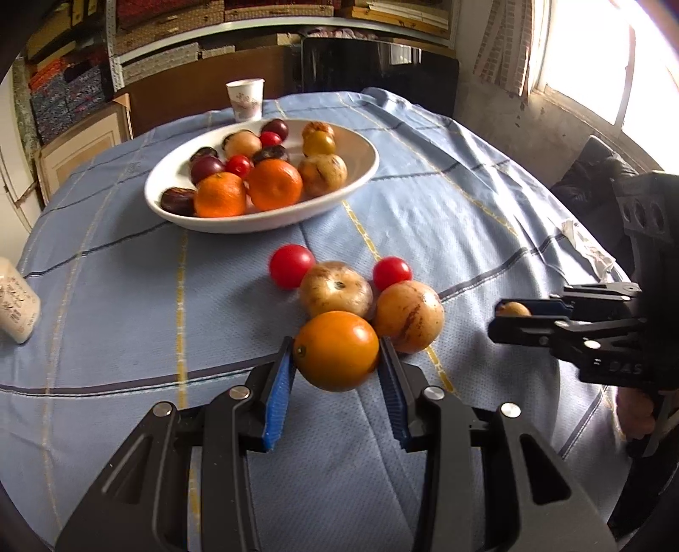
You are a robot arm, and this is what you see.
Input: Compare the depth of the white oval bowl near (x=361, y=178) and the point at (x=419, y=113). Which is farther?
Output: point at (x=419, y=113)
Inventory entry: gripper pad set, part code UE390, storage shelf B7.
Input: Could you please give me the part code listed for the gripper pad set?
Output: The part code listed for the gripper pad set is UE390.
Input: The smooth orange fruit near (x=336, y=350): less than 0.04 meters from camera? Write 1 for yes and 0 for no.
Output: 0
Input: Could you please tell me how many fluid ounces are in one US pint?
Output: 16 US fluid ounces.
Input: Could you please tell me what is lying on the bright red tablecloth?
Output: The tablecloth is actually blue, and it has fruit, a plate and a cup on it.
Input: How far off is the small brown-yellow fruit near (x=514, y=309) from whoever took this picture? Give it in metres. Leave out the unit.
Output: 0.139
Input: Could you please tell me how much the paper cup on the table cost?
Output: I'm sorry, but the photo doesn't show what the cup cost, so I can't tell.
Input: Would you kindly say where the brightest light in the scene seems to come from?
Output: The window at the upper right.
